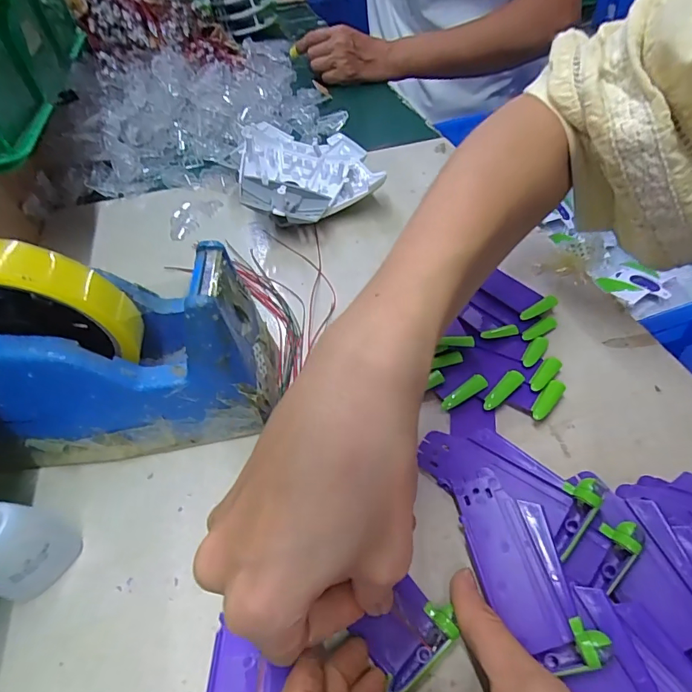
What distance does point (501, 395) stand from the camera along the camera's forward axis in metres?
0.26

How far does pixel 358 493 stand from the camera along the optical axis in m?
0.13

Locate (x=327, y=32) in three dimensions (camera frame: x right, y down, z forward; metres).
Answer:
(-0.021, -0.415, 0.629)

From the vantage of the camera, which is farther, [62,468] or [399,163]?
[399,163]

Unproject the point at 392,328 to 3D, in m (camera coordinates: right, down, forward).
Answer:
(0.016, -0.005, 0.150)

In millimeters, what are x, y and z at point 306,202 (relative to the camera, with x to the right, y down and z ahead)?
(-32, -123, 401)

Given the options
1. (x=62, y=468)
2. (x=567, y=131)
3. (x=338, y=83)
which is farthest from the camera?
(x=338, y=83)

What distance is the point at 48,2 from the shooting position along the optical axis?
52.0 centimetres

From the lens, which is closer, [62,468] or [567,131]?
[567,131]

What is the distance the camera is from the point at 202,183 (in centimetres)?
48.5

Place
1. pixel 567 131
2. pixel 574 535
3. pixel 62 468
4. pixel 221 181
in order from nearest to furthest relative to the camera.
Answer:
pixel 574 535
pixel 567 131
pixel 62 468
pixel 221 181

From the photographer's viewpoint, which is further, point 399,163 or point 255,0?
point 255,0

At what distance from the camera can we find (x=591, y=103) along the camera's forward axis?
215 mm

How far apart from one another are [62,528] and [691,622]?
28.4cm

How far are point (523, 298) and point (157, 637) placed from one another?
0.29 m

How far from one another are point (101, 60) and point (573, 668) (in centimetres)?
70.1

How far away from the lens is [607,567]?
0.18 m

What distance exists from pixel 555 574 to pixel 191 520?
182 millimetres

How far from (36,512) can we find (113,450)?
0.174ft

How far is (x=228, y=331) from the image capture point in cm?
22.7

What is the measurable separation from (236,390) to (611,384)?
0.23 metres

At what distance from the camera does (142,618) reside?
0.673ft

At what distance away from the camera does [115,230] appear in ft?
1.43
